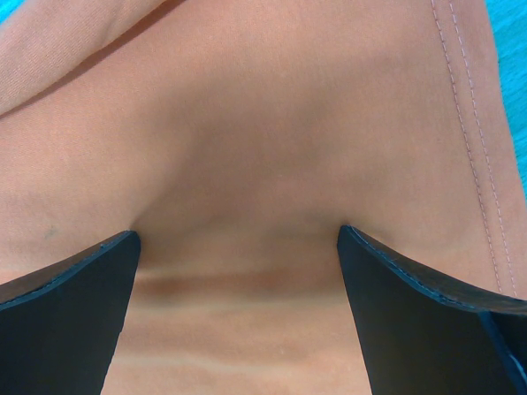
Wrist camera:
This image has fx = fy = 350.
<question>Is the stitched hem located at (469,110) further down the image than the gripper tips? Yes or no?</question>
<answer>no</answer>
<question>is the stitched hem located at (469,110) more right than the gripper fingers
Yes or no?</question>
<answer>yes</answer>
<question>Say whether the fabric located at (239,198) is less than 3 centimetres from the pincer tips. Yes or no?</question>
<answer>yes</answer>
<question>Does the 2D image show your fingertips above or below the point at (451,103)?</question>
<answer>below</answer>
